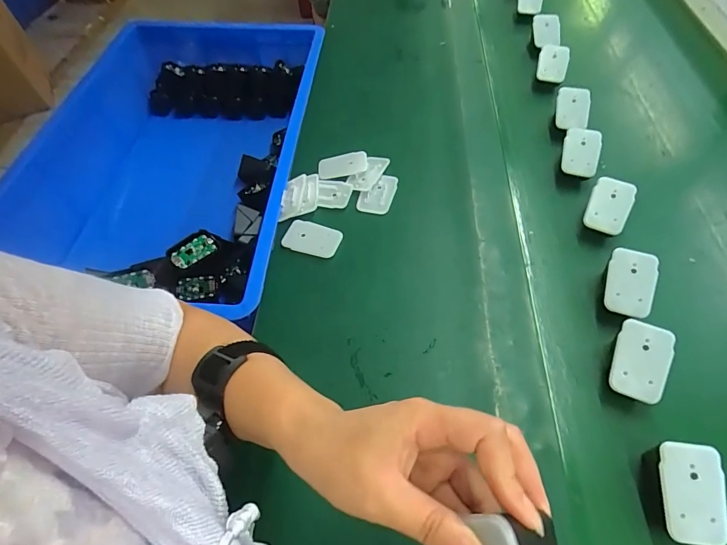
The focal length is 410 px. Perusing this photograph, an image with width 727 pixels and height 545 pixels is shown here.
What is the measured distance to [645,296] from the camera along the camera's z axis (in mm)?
400

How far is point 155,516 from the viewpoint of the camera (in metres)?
0.197

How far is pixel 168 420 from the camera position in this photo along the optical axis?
0.230 meters

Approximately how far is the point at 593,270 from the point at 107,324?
0.463m

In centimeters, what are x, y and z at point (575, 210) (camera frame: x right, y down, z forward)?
(26.1, -7.7, 50.1)

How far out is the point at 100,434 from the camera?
19.6 centimetres

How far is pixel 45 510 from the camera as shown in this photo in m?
0.169

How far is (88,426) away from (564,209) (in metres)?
0.514

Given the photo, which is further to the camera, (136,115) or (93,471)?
(136,115)

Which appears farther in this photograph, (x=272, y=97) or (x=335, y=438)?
(x=272, y=97)

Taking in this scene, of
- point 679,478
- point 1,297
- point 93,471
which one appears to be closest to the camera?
point 93,471

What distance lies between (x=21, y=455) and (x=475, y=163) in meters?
0.539

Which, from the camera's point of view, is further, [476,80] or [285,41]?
[285,41]

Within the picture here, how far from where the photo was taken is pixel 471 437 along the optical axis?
0.640 ft

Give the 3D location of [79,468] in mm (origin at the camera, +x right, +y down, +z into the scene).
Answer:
(-126, 87, 180)

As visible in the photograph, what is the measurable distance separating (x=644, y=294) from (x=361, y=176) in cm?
34.7

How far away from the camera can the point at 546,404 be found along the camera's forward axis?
37.3cm

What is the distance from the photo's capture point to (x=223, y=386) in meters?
0.281

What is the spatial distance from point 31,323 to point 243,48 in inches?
26.83

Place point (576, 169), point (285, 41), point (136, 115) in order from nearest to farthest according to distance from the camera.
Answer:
1. point (576, 169)
2. point (285, 41)
3. point (136, 115)

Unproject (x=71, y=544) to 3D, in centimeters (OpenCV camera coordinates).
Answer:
(-12.2, 11.4, 17.0)

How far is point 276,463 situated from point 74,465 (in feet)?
0.577

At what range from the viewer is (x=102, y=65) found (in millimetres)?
790
